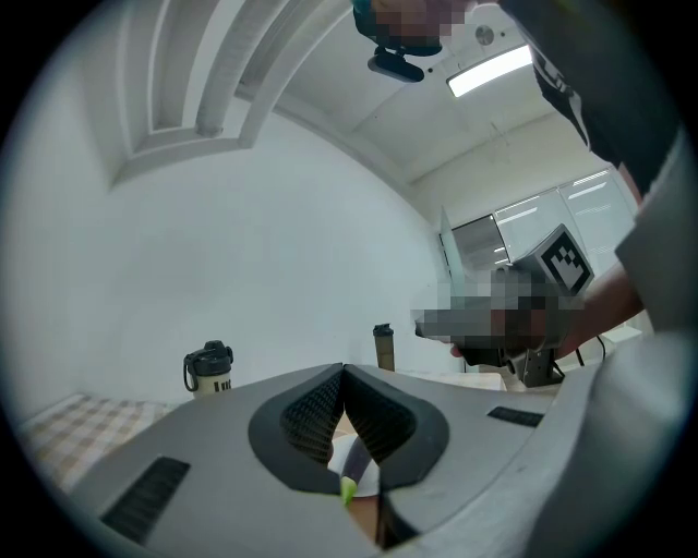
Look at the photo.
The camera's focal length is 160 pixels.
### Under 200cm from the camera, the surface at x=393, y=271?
Yes.

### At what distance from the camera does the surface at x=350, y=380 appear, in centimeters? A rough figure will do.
9cm.

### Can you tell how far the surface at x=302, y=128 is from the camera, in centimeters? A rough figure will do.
99cm.

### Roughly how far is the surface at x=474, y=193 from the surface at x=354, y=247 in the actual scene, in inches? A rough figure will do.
86in.

